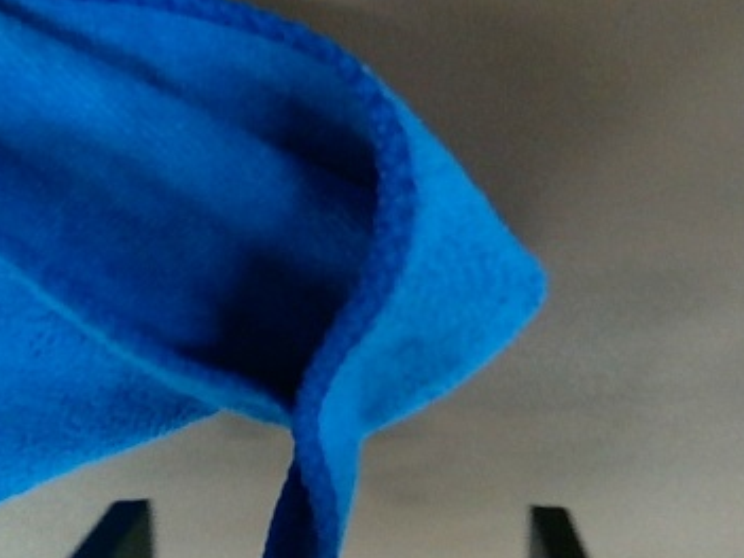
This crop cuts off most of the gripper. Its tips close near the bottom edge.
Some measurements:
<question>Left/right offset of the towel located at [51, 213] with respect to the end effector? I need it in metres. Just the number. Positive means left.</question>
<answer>0.045</answer>
